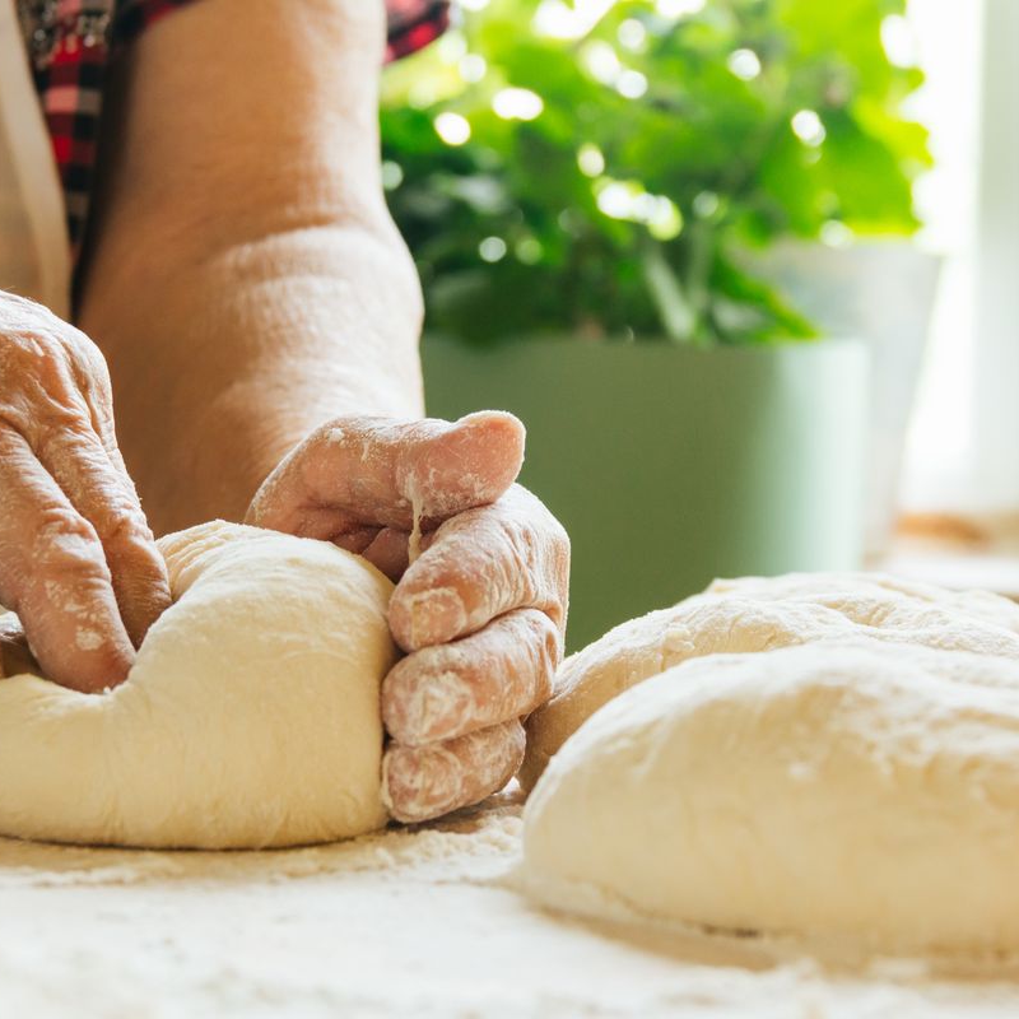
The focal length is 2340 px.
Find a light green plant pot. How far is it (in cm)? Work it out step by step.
Location: (675, 459)
Opposite edges: (431, 413), (861, 489)
Apparent size = sqrt((861 - 431)^2 + (489 - 413)^2) = 437 px
Physical size ≈ 18.7 cm
Depth = focal length * physical size / apparent size = 2340 * 18.7 / 437 = 100.1 cm
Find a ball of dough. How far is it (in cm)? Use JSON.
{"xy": [782, 628], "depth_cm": 55.9}
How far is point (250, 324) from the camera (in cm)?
75.3
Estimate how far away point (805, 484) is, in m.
1.028
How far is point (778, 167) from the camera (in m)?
1.079
